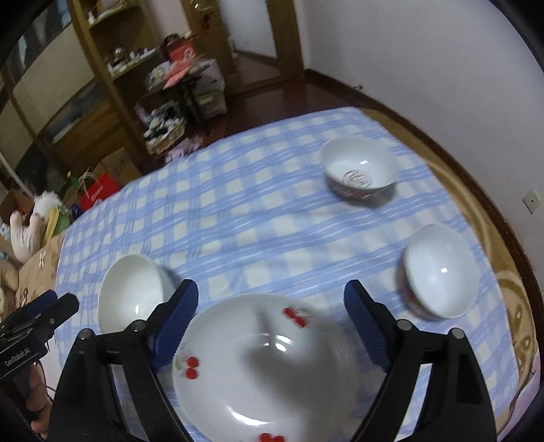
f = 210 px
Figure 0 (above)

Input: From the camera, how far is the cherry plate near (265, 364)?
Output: approx. 18.7 cm
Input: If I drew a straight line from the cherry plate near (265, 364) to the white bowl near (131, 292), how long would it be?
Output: approx. 21.8 cm
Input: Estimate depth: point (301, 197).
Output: approx. 30.1 cm
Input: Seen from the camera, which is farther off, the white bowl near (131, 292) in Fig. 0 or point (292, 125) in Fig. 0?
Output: point (292, 125) in Fig. 0
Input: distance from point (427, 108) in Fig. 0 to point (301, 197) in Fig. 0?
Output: approx. 110.3 cm
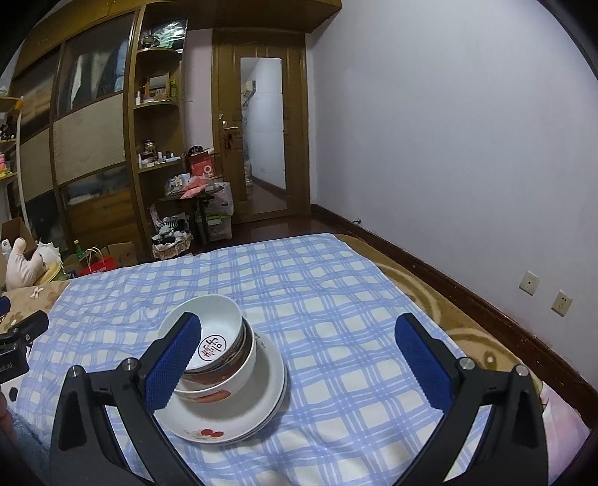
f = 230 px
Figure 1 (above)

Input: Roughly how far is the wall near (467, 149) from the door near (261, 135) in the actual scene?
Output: approx. 176.3 cm
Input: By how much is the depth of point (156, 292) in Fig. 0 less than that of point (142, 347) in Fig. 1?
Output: 4.5 cm
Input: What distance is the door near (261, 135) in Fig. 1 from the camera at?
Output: approx. 199.4 cm
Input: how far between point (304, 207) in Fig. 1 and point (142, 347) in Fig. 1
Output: approx. 222.9 cm
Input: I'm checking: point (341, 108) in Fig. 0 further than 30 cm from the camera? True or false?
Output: true
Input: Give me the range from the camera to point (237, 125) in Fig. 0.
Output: approx. 132.8 cm
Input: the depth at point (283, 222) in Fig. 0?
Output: approx. 27.6 cm
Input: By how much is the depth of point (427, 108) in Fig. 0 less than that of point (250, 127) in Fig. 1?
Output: 115.6 cm
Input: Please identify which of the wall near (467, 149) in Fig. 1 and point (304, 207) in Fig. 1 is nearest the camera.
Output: the wall near (467, 149) in Fig. 1
